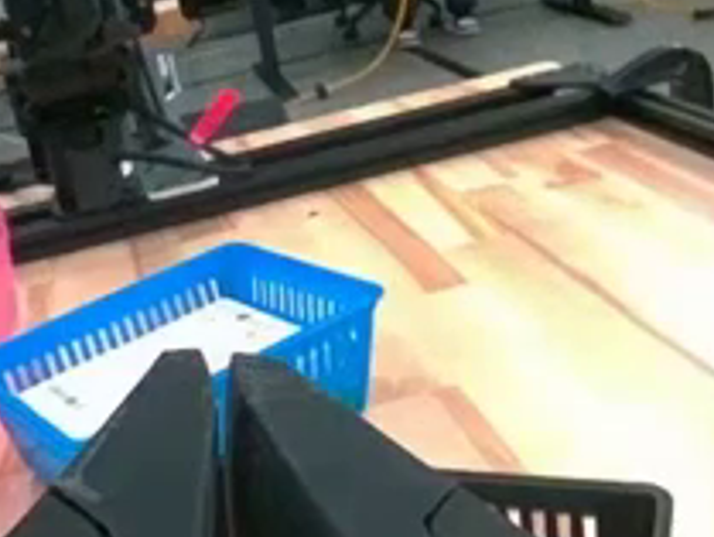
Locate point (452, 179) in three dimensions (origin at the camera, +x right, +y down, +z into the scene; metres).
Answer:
(0.059, -0.059, 0.759)

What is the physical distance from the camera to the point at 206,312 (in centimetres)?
52.9

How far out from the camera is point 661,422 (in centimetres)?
45.9

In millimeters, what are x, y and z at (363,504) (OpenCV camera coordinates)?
(0, 16, 77)

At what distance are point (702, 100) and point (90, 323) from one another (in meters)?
0.504

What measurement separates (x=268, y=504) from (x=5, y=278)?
21.87 inches

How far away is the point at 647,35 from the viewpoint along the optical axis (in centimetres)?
434.8

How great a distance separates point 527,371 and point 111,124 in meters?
0.359

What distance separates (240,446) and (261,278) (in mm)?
428

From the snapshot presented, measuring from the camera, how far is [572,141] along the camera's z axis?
78.5cm

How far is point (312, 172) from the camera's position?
2.558ft

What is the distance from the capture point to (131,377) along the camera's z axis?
478 millimetres

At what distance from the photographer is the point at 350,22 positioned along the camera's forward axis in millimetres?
4685

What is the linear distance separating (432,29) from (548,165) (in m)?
4.294

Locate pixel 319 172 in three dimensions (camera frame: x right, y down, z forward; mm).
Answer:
(-29, -67, 781)

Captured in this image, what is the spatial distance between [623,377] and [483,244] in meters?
0.167

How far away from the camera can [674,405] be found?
47.0 cm

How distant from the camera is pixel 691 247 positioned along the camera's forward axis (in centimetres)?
60.5
